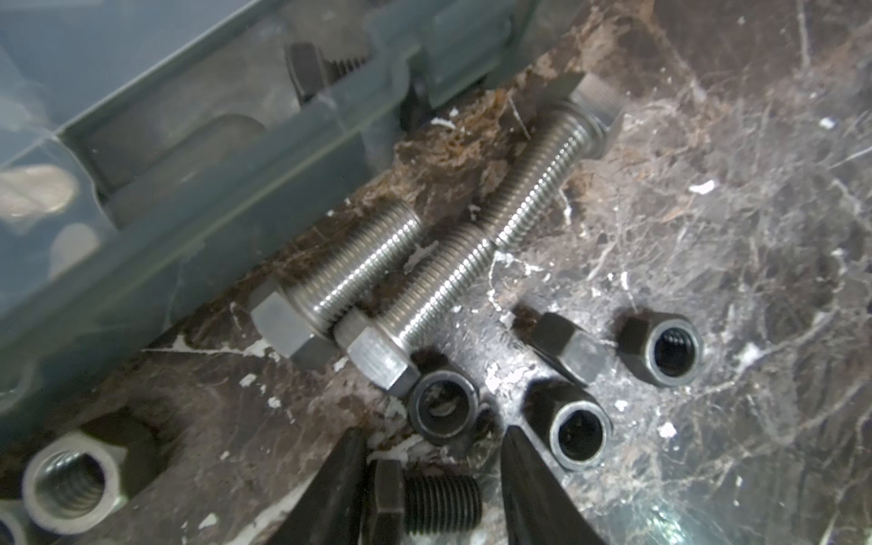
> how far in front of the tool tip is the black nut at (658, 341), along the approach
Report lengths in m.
0.021 m
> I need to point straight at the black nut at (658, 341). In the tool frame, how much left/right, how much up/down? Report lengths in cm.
right: 7.7 cm / up: 2.1 cm
